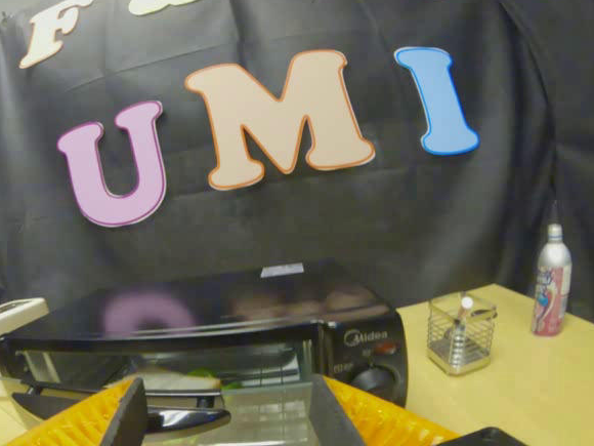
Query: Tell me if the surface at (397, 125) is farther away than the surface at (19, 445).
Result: yes
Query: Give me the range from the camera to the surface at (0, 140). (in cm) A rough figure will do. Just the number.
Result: 66
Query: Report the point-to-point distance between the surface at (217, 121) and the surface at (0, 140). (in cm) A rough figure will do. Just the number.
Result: 66
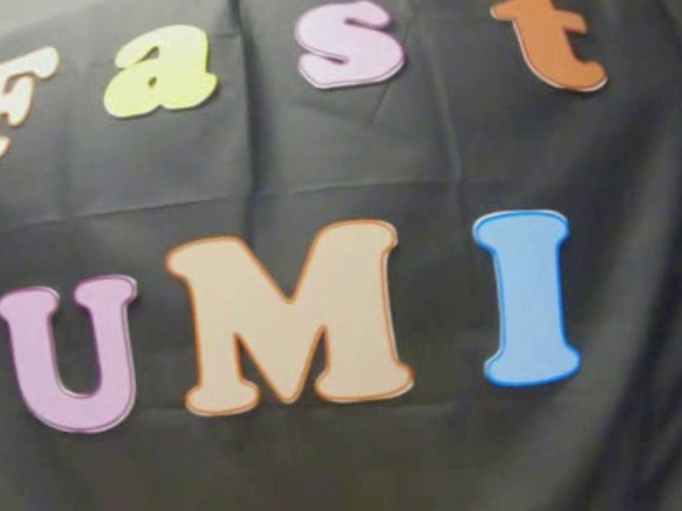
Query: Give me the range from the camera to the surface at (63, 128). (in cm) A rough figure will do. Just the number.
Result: 96
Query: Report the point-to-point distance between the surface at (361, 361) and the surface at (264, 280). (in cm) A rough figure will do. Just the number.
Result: 21
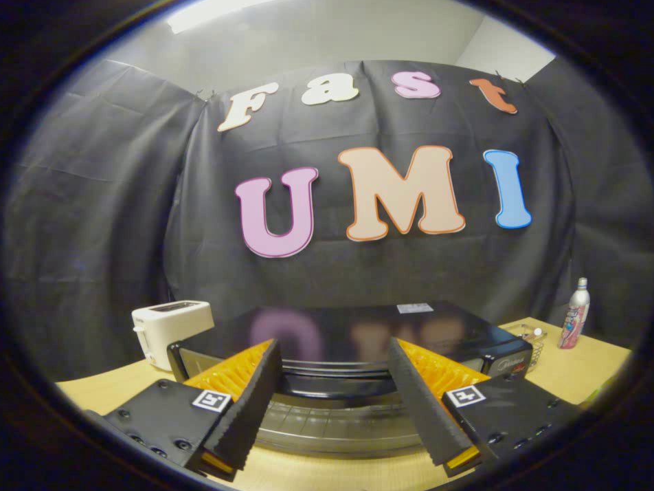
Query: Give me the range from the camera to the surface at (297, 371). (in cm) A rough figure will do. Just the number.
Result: 15
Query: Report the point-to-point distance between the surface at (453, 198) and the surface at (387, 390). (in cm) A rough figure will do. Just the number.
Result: 64
